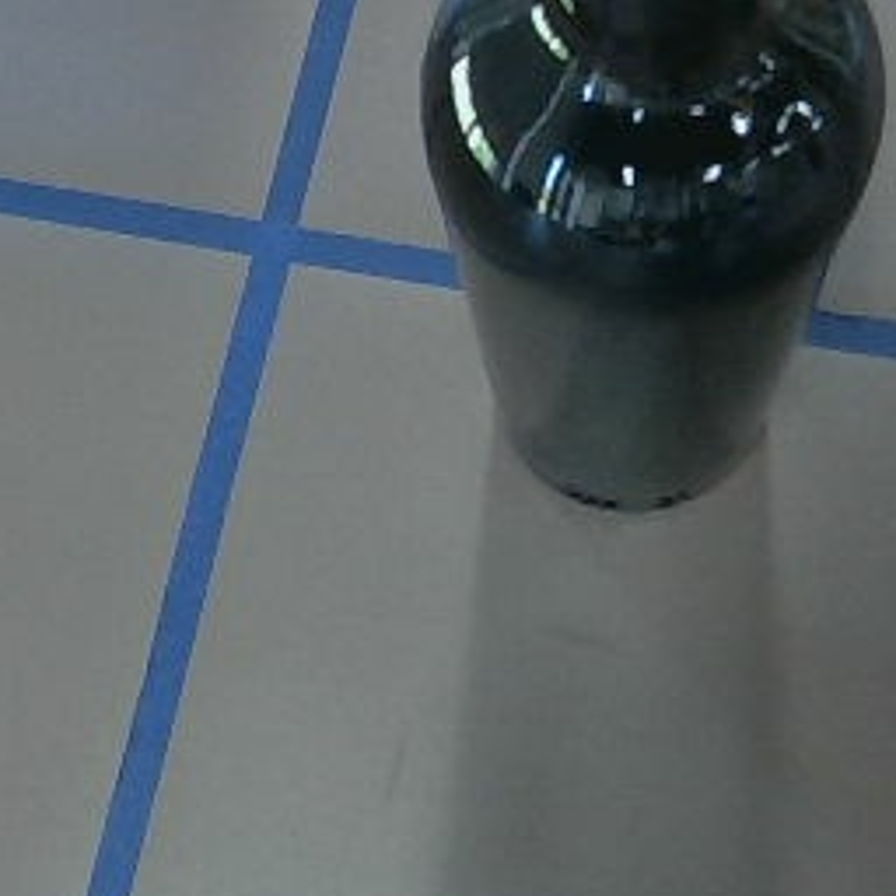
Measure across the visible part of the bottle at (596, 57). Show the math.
Actual size ≈ 6.9 cm
Opposite edges: (428, 57), (880, 57)
Size in the image = 880 − 428 = 452 px
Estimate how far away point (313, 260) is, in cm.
41.4
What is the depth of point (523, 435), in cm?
36.5
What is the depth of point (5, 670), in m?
0.391
